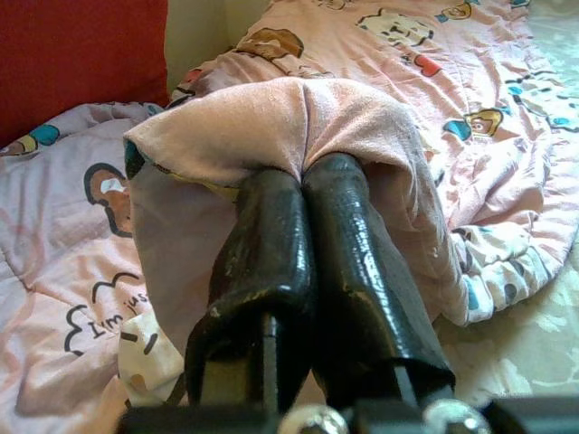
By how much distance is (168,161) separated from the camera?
0.093 metres

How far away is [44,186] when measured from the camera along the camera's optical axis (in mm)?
440

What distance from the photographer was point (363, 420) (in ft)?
0.168

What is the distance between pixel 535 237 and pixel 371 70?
1.513 ft

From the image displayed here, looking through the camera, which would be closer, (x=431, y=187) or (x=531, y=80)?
(x=431, y=187)

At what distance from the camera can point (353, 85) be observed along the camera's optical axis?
10.1 cm

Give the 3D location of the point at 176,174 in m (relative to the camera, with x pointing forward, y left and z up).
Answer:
(0.094, 0.028, 0.010)

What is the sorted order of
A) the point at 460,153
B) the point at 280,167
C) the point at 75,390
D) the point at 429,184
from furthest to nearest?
the point at 460,153
the point at 75,390
the point at 429,184
the point at 280,167

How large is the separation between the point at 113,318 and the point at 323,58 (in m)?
0.655

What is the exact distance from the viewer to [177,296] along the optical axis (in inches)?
5.40

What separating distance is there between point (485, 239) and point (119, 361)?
358 mm

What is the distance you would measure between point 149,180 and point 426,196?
85 mm

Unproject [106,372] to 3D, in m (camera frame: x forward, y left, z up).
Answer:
(0.324, 0.159, -0.143)

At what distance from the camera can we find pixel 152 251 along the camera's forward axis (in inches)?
4.99

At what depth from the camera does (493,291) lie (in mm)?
347

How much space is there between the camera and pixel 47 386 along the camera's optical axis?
0.311 meters

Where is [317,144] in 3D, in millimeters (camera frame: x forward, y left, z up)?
(92, -8, 17)

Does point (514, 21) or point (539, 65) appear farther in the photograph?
point (514, 21)

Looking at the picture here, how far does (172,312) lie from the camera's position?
0.465ft

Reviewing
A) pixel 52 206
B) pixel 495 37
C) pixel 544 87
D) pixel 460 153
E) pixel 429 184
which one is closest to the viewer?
pixel 429 184

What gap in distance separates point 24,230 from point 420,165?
440 mm

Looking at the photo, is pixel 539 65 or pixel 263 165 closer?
pixel 263 165

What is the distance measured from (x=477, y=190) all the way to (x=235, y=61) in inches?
22.10
